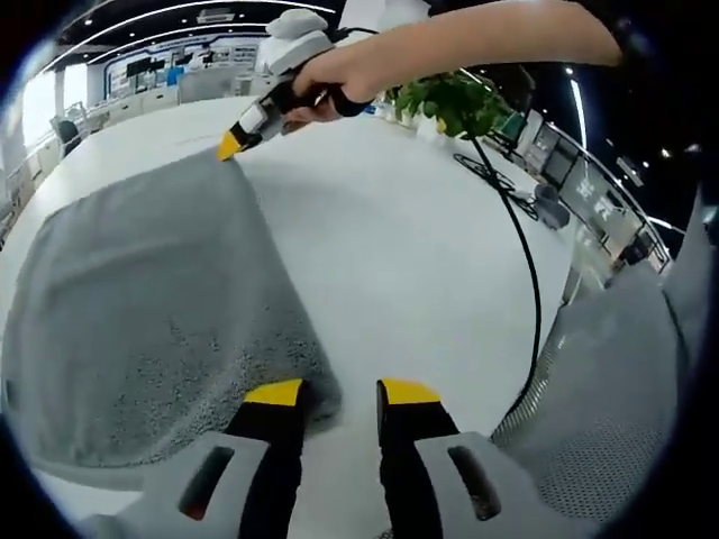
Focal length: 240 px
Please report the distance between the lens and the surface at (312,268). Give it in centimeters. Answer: 18.2 centimeters
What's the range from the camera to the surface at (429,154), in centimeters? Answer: 53.2 centimeters
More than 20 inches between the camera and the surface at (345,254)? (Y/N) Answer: N
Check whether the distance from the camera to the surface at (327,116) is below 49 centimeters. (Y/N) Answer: Y
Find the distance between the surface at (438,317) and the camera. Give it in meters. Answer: 0.180 meters
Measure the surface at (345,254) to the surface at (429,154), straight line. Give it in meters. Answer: 0.485 meters
